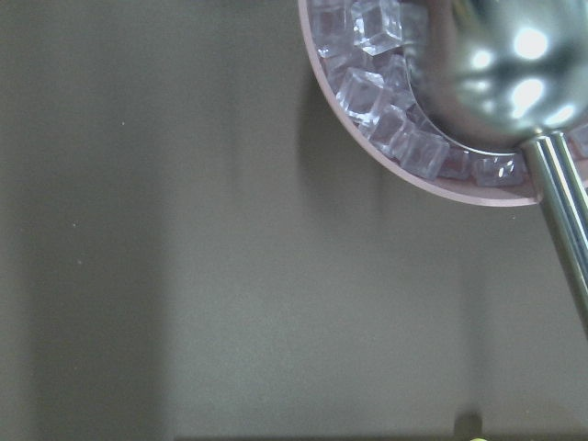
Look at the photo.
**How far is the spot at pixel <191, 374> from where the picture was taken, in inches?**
It's 11.8 in away.

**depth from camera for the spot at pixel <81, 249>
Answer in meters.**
The camera is 0.285 m from the spot at pixel <81, 249>.

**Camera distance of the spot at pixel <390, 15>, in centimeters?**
Close to 22.5 cm.

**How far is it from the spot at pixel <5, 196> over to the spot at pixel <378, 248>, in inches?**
Approximately 9.9 in.

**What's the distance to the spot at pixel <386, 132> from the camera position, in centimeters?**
It's about 22.6 cm away.

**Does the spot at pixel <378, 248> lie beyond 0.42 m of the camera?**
no

